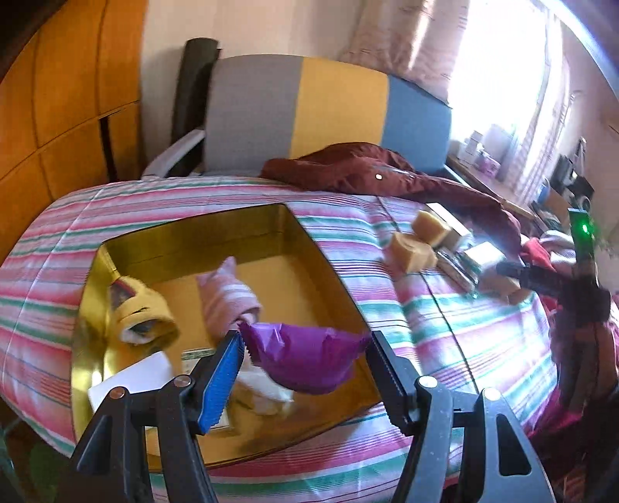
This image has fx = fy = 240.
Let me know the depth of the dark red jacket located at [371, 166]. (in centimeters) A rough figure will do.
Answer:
44
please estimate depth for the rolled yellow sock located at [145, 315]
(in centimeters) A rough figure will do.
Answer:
19
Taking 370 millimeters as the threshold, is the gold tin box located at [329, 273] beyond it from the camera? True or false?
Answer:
false
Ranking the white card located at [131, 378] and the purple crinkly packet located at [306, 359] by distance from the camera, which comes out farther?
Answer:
white card
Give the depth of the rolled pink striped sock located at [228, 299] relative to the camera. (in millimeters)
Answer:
211
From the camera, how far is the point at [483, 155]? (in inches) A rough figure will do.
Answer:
43
